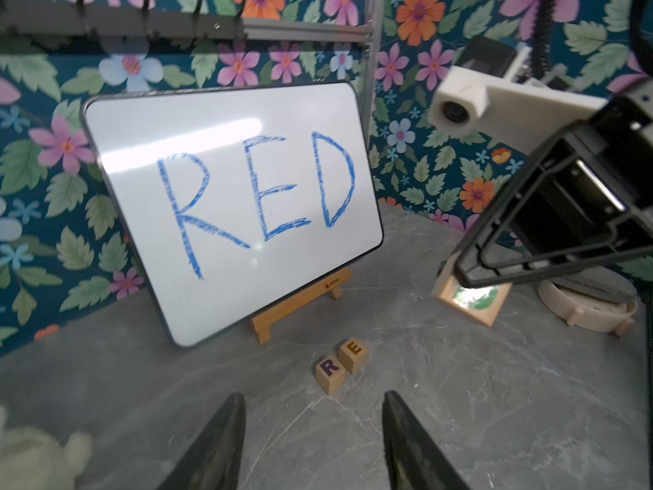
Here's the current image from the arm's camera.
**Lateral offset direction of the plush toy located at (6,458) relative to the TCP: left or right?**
left

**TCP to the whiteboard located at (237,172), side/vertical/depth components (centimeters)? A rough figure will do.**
left by 12 centimetres, up by 0 centimetres, forward by 33 centimetres

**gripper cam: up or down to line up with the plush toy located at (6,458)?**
down

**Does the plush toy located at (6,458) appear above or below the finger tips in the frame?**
below

